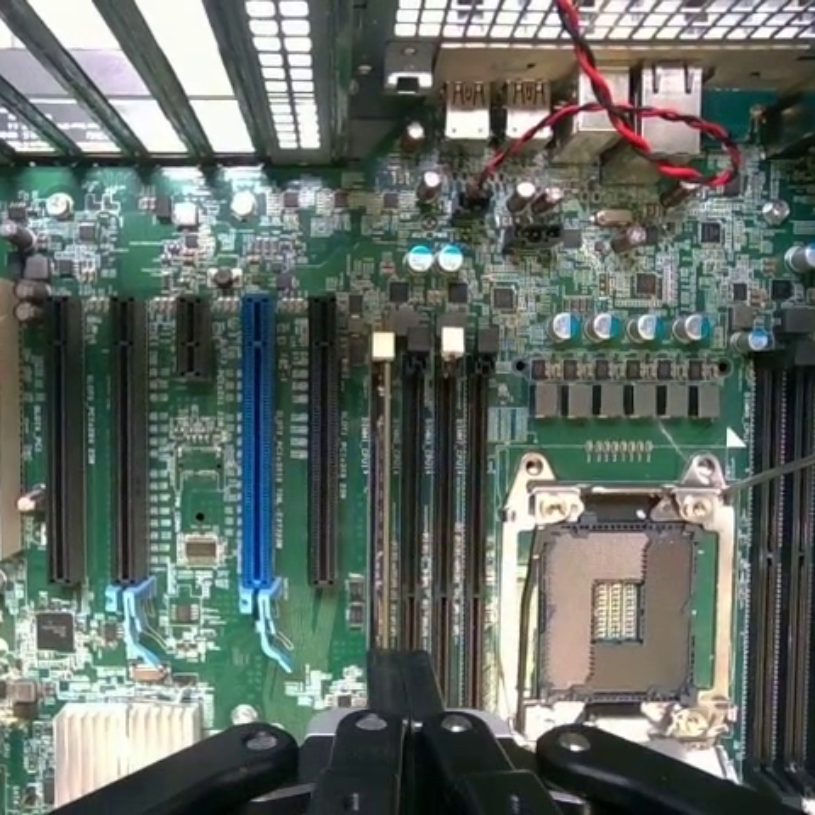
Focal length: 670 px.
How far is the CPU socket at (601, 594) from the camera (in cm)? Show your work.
Real span ~ 7.8 cm
Edges: (499, 593), (734, 597)
Span in the image = sqrt((734 - 499)**2 + (597 - 593)**2) = 235 px
Distance = focal length * real span / span in the image = 670 * 7.8 / 235 = 22.2 cm
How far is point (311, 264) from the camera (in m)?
0.215
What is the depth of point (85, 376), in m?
0.215
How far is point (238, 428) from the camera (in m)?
0.216
